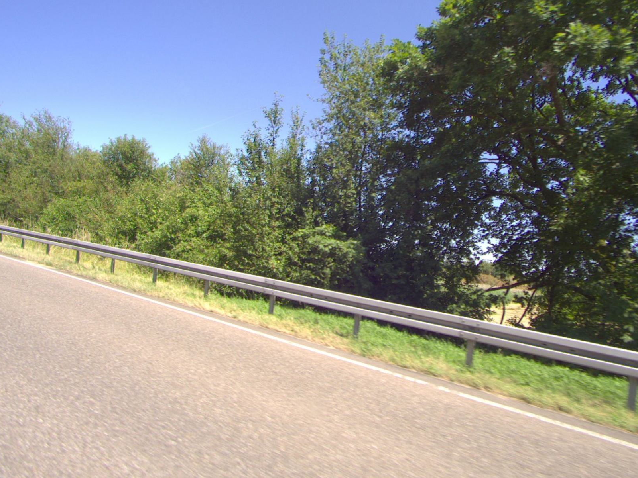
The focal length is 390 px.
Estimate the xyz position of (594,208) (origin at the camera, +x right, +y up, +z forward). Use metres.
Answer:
(6.01, 0.64, 8.22)

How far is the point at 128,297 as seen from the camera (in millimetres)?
8226

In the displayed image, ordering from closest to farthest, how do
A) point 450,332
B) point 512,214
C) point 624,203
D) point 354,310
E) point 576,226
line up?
point 450,332 < point 354,310 < point 624,203 < point 576,226 < point 512,214

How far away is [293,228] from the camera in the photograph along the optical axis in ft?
40.4

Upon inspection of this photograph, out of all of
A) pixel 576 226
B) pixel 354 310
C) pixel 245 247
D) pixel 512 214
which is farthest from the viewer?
pixel 512 214

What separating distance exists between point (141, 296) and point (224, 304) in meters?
1.80

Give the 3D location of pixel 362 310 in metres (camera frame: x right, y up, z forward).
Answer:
(0.76, -1.19, 6.75)

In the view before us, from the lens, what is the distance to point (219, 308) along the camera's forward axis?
26.4 ft

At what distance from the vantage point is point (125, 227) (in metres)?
16.8

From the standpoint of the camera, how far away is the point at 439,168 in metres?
9.21

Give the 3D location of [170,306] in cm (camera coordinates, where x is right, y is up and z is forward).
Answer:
(-288, -126, 785)

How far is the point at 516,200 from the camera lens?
1553cm

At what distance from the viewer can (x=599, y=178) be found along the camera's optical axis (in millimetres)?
7673

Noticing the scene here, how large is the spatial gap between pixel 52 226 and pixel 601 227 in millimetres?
21659

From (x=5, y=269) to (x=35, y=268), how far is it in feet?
2.95

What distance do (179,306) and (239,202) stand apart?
7.12 metres

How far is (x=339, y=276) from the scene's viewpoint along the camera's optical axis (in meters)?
9.58

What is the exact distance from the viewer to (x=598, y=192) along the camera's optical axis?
28.6 ft

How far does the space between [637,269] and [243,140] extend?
1132cm

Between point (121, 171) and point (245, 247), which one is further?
point (121, 171)

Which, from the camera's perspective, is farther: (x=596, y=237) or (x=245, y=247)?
(x=245, y=247)

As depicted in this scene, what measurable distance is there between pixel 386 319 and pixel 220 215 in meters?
8.22

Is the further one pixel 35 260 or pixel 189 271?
pixel 35 260
